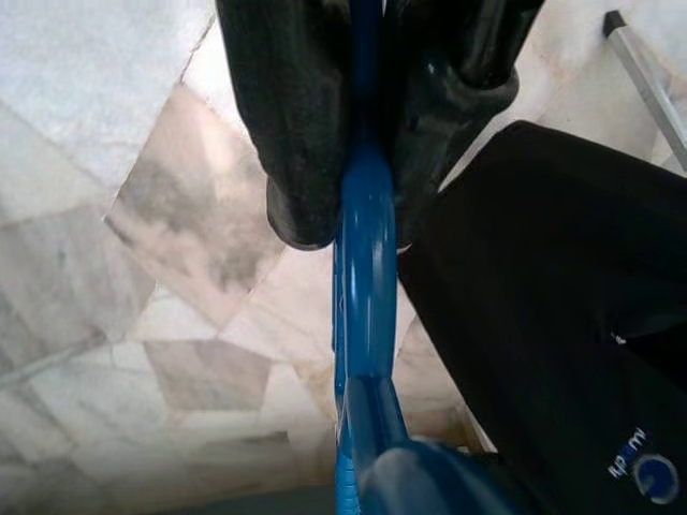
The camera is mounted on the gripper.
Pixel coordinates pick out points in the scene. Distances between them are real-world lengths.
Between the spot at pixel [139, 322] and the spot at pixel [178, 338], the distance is 9 centimeters.
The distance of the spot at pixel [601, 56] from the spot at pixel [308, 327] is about 78 centimeters.
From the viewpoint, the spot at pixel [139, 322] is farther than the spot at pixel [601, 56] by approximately 17 centimeters.
